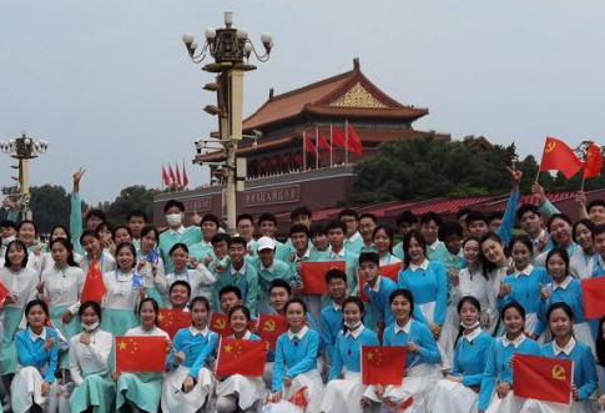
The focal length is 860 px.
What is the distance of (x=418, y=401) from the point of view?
6.50 meters

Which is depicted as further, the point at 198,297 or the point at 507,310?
the point at 198,297

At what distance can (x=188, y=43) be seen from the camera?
556 inches

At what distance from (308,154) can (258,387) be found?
1502 inches

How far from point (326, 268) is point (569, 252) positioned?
6.85 ft

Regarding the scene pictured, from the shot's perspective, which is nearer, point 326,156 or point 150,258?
point 150,258

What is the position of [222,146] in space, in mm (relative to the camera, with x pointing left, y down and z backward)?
(1298, -971, -13988)

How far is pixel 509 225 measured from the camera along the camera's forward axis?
817 cm

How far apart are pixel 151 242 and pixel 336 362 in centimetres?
229

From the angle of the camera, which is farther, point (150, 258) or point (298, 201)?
point (298, 201)

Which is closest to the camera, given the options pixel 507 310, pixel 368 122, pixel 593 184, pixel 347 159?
pixel 507 310

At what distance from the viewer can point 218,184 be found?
44.3m

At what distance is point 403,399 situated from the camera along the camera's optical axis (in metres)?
6.47

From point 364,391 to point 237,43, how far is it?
7.58 m

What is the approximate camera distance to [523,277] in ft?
21.8

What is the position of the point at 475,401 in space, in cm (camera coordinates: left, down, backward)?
(-125, 140, -617)

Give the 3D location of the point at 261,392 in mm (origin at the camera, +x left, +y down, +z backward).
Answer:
(342, 1546, -7082)

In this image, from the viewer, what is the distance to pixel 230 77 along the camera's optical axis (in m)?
13.3

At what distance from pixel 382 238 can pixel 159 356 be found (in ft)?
7.25

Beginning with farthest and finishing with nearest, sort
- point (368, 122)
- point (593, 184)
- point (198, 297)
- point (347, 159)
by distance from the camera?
point (368, 122), point (347, 159), point (593, 184), point (198, 297)

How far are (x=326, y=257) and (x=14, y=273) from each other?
282 centimetres

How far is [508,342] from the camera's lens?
6.15 metres

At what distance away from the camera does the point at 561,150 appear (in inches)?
375
